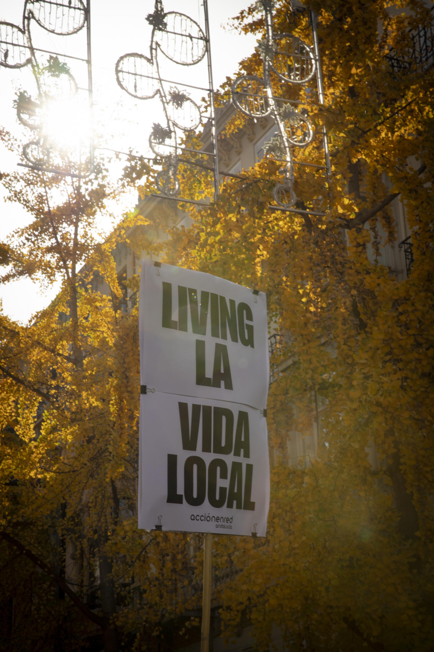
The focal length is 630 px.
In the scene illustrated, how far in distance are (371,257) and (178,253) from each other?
15.4ft

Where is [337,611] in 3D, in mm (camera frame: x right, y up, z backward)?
(1416, -3355, -7438)

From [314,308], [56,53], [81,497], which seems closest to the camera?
[56,53]

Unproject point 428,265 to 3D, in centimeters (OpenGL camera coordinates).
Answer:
(259, 75, -777)

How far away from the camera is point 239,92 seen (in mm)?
8508

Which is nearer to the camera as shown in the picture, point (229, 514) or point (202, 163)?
point (229, 514)

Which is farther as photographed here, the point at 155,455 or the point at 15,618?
the point at 15,618

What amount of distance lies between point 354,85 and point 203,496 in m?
8.20

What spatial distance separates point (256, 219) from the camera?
9.34m

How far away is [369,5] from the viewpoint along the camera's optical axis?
963cm

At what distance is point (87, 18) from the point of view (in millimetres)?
7844

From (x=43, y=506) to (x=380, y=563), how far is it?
877 cm

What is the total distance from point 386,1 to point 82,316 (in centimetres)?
1011

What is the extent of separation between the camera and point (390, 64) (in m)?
13.3

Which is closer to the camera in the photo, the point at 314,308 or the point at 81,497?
the point at 314,308

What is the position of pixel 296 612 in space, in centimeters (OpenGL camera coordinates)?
(97, -350, -775)

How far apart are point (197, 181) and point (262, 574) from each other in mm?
6102

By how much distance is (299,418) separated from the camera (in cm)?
1120

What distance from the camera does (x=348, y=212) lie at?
9195mm

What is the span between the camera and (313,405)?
1232cm

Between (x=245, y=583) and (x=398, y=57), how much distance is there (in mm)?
11590

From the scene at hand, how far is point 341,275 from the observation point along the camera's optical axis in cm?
921

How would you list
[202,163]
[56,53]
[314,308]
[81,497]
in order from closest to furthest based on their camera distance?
[56,53]
[314,308]
[202,163]
[81,497]
